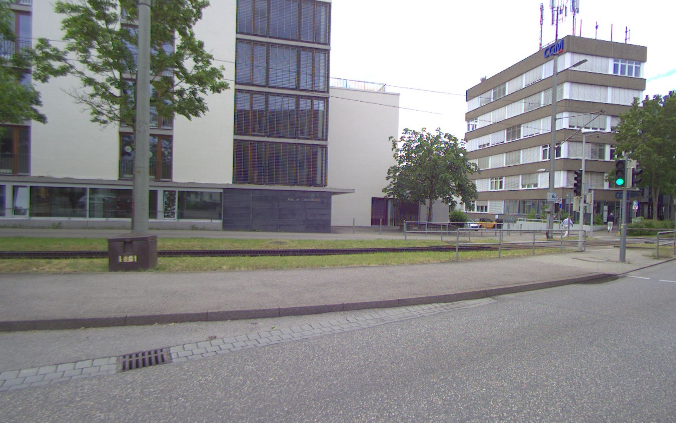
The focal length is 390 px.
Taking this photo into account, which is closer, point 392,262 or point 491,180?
point 392,262

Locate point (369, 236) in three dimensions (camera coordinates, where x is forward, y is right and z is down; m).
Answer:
(17.52, 1.41, 1.10)

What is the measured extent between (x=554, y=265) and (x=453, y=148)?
1889 centimetres

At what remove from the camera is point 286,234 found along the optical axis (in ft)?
59.5

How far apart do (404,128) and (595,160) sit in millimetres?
31682

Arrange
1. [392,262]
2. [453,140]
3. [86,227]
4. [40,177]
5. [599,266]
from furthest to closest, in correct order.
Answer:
[453,140] > [40,177] > [86,227] > [599,266] > [392,262]

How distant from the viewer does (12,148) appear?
19771 mm

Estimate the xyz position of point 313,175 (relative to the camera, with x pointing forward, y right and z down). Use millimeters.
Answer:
(26403, -1666, -2356)

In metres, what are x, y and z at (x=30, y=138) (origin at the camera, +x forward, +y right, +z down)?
(19.75, -15.25, -3.48)

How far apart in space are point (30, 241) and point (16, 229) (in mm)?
4627

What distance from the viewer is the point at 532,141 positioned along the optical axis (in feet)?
161

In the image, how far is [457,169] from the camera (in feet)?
87.0

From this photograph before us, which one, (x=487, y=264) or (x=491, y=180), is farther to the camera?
(x=491, y=180)

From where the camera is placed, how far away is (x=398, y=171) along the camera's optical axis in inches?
1182

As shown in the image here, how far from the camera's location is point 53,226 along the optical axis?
17.6 meters

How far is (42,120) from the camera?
19884 mm

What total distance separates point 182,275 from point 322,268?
285cm

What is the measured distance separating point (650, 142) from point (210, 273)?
1650 inches

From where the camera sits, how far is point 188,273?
299 inches

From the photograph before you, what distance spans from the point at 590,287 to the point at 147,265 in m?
9.29

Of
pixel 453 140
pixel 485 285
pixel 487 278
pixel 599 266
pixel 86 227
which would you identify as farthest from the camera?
pixel 453 140

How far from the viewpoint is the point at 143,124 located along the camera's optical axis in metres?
9.01

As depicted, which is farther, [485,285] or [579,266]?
[579,266]
